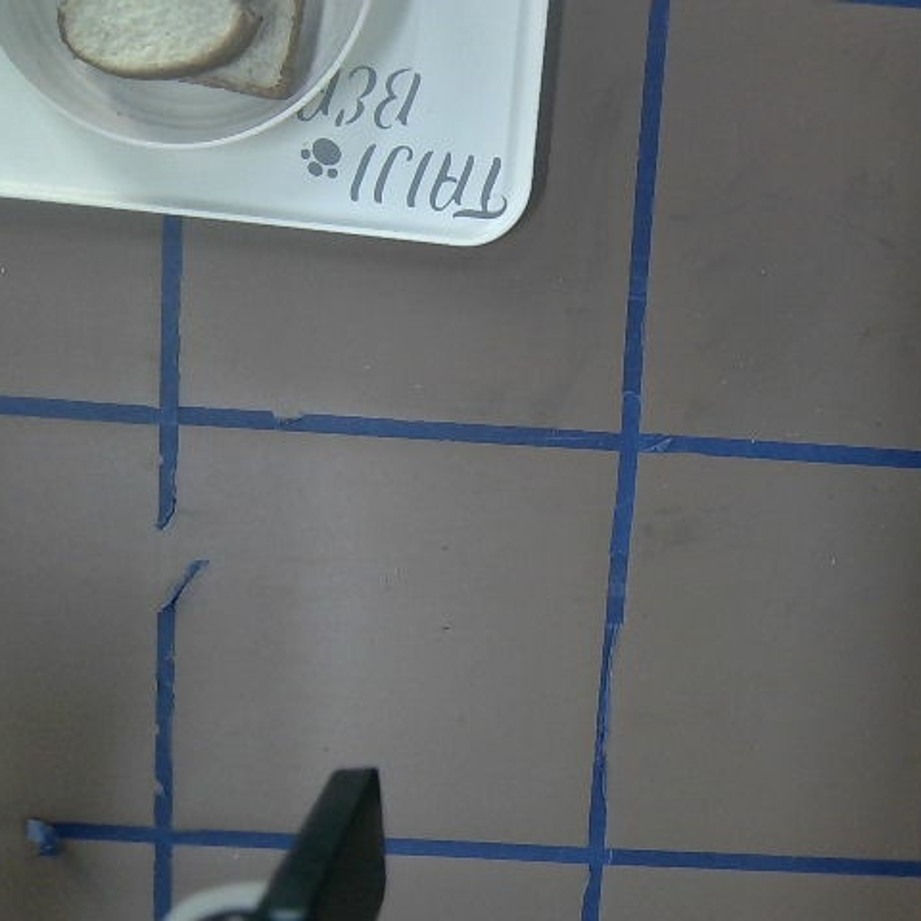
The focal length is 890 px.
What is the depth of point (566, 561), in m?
0.487
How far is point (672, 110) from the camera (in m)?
0.459
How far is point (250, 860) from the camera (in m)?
0.503
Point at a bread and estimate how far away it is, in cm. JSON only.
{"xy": [148, 39], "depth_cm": 41.3}
